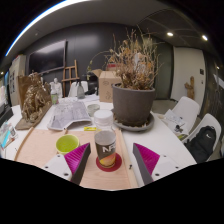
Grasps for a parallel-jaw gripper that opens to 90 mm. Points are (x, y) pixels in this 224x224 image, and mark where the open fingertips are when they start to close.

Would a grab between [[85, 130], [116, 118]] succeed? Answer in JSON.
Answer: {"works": true}

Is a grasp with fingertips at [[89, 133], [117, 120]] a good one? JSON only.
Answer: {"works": true}

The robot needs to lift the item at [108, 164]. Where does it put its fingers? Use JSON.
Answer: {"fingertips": [[90, 127], [117, 126]]}

